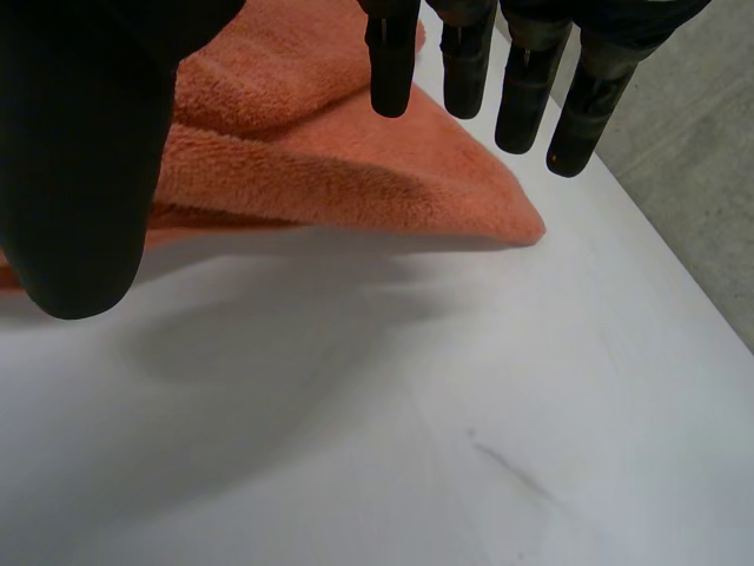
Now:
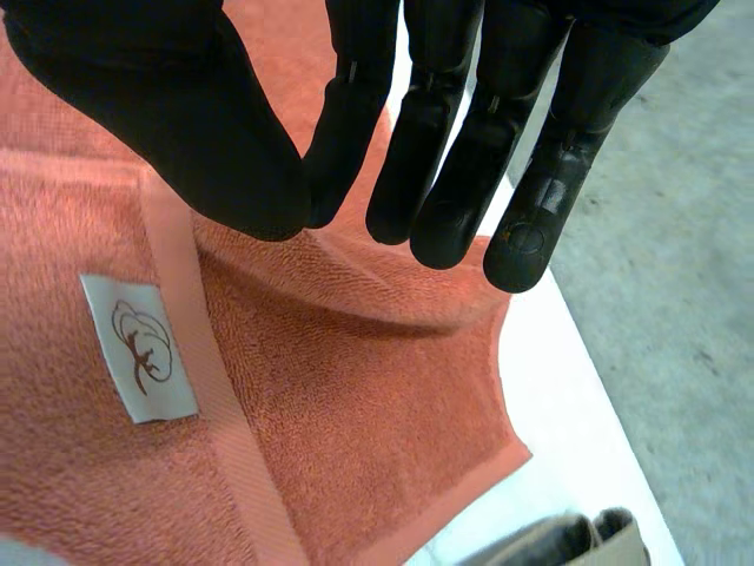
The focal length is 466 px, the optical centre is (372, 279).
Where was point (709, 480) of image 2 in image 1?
out of view
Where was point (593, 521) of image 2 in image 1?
out of view
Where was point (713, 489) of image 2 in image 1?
out of view
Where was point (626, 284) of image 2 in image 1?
out of view
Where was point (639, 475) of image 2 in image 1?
out of view
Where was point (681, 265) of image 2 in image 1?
out of view
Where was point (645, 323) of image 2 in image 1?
out of view
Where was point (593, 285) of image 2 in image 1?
out of view
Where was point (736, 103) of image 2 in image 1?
out of view
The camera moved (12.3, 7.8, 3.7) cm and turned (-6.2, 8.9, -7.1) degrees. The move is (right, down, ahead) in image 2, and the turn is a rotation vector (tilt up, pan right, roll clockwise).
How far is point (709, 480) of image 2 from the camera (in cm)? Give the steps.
Same point in image 1: out of view, so can't triangulate
Depth by eye ≈ 48.6 cm
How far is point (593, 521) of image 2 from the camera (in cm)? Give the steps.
Same point in image 1: out of view, so can't triangulate
Depth by eye ≈ 29.8 cm
